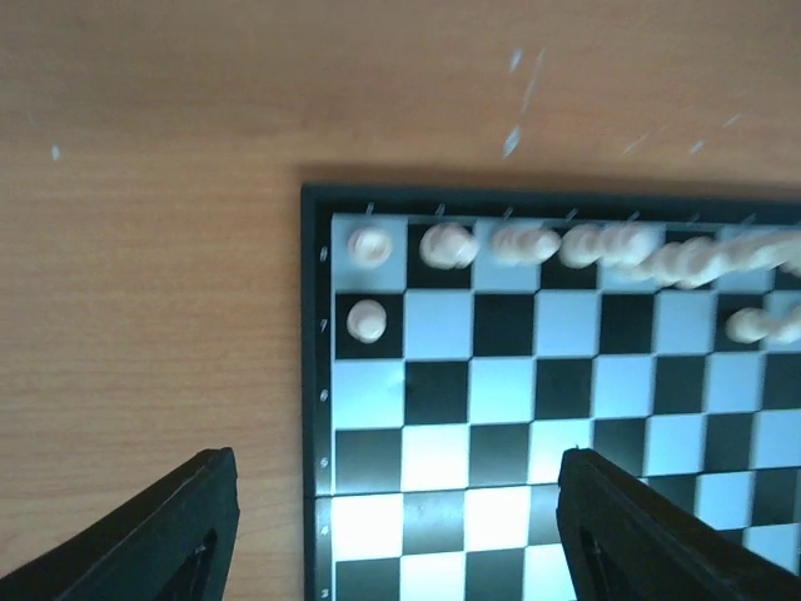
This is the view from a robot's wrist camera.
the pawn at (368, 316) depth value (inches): 8.4
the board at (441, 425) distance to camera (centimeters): 23.0
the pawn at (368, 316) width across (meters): 0.018
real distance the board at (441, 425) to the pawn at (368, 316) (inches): 2.5
